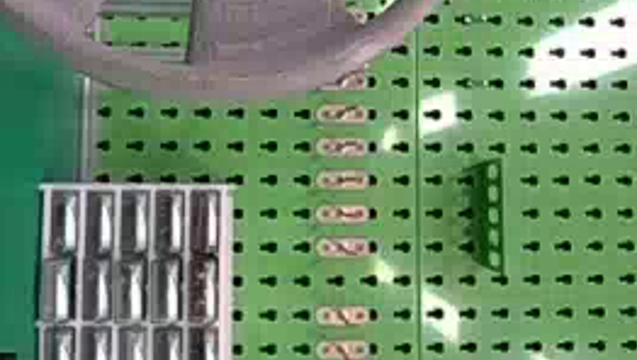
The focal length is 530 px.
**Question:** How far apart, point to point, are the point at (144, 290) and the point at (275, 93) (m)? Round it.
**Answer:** 0.45

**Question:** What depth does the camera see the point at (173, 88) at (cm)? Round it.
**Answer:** 23

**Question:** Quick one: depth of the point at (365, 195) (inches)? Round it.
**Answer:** 31

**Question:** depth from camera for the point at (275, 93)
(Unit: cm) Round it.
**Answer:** 23

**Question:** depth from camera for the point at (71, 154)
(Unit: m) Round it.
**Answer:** 0.71

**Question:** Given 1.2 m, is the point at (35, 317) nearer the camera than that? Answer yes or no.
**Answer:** yes

